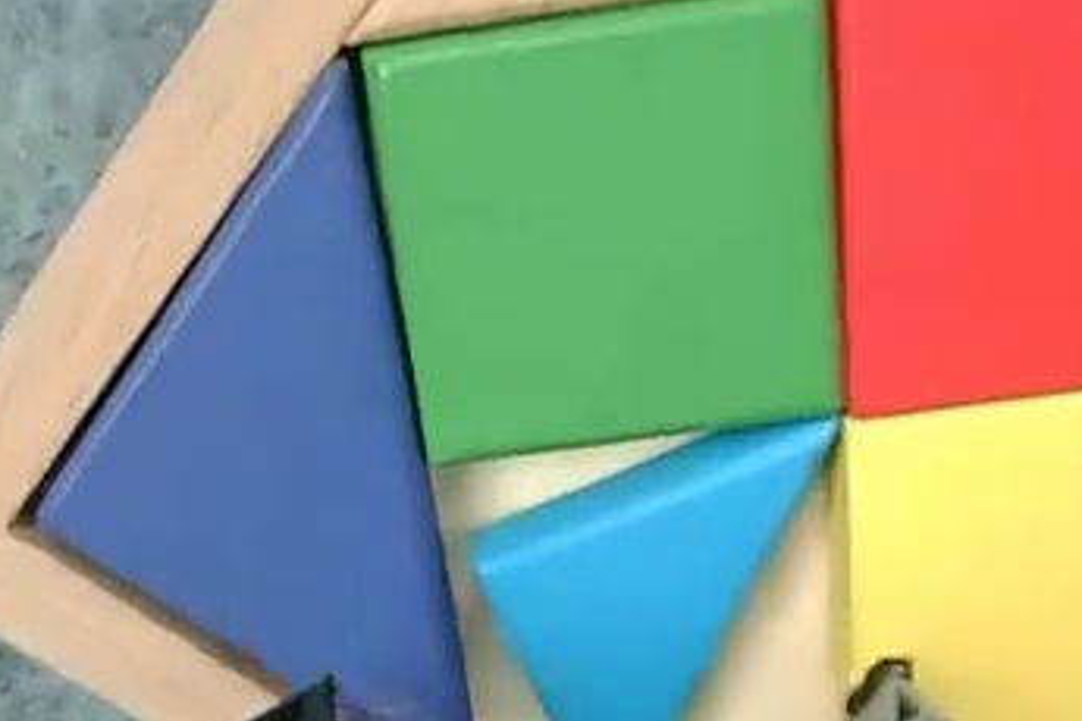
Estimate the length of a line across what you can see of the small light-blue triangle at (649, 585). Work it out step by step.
Physical size ≈ 2.3 cm
Opposite edges: (513, 512), (731, 630)
Size in pixels = √((731 − 513)² + (630 − 512)²) = 248 px
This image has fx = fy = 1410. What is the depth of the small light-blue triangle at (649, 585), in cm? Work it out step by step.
Depth = focal length × physical size ÷ size in pixels = 1410 × 2.3 ÷ 248 = 13.1 cm
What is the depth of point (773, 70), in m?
0.108
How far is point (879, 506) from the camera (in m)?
0.123
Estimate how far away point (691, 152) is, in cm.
11.0
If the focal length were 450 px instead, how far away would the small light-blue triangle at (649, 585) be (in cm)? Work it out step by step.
Depth = focal length × physical size ÷ size in pixels = 450 × 2.3 ÷ 248 = 4.2 cm
